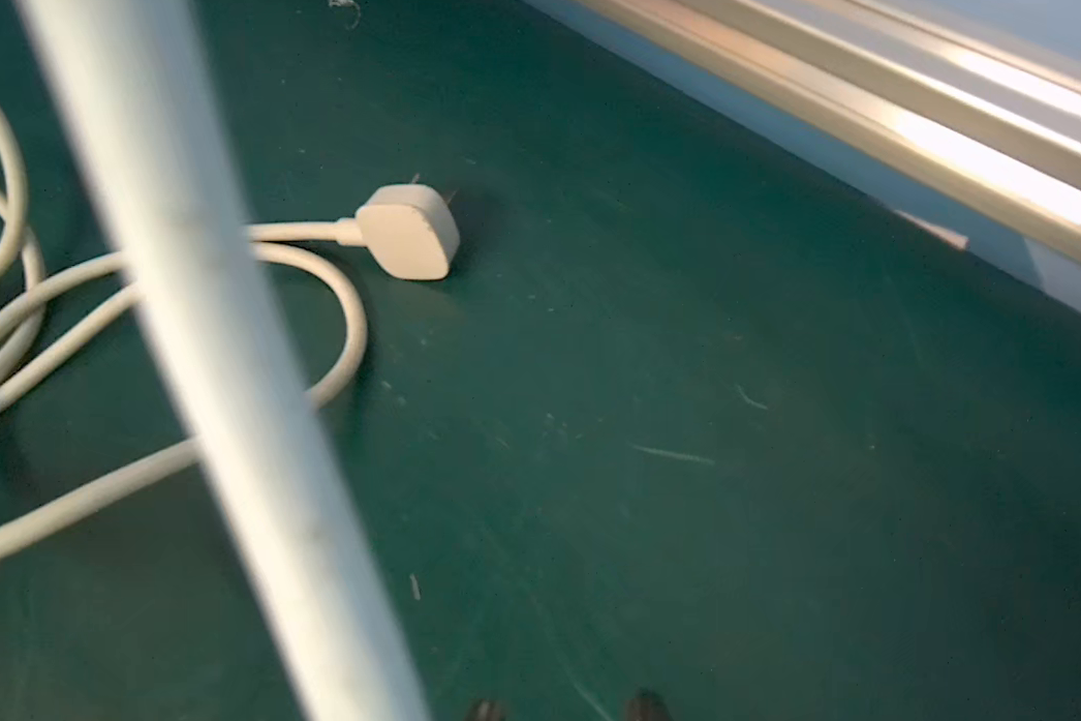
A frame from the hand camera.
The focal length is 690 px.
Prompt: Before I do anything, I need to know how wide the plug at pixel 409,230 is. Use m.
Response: I'd put it at 0.040m.

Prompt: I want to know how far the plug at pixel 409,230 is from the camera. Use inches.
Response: Estimated at 10.6in.

